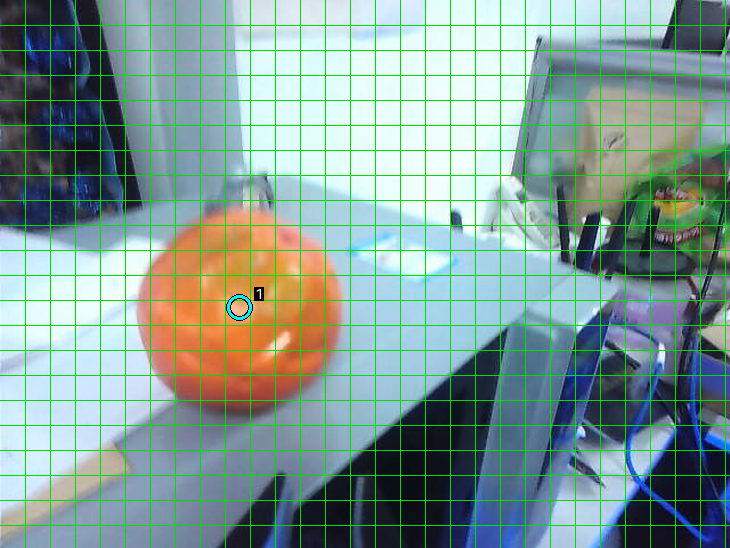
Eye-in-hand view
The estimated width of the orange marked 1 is 7.2 centimetres.
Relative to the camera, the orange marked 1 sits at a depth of 17.4 centimetres.
